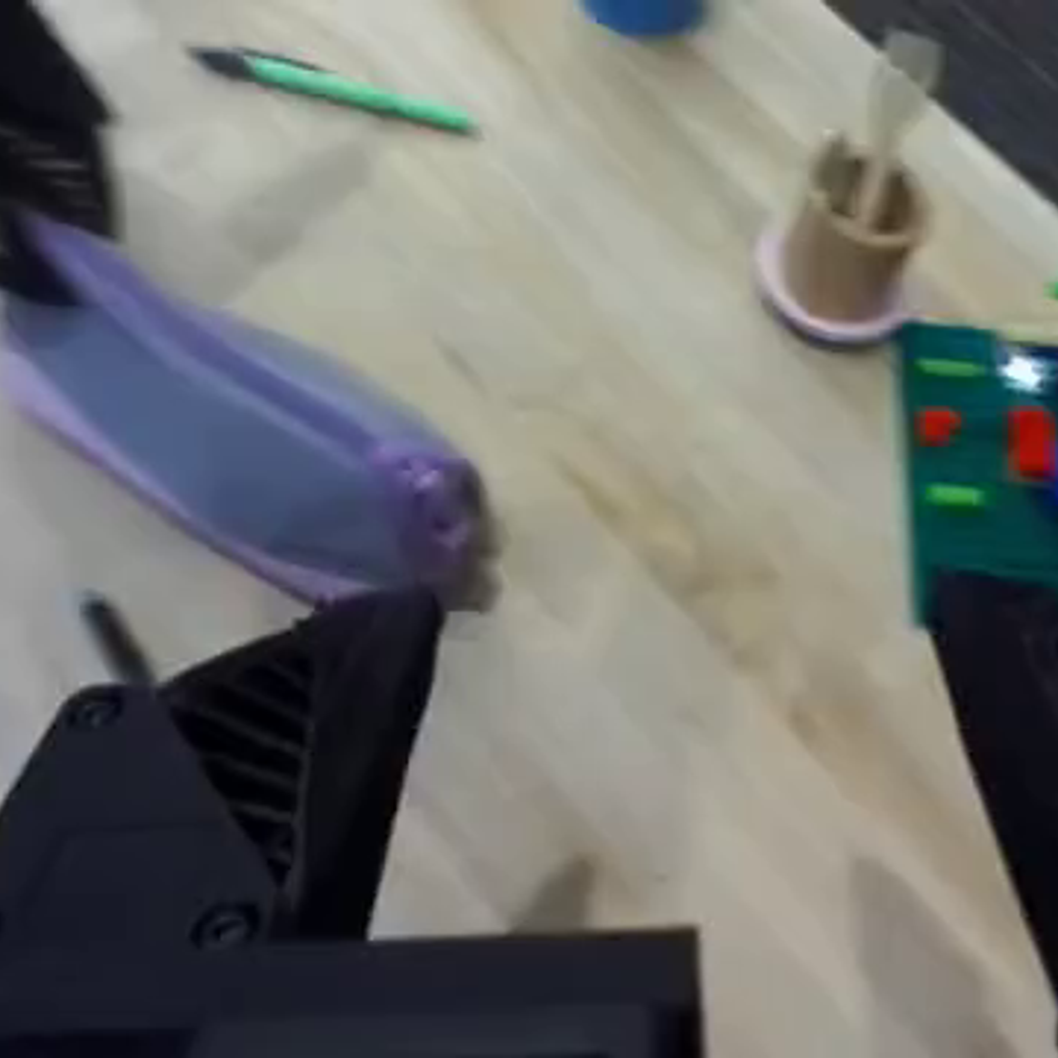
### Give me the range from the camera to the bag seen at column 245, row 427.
about 38.2 centimetres

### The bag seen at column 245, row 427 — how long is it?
about 22.2 centimetres

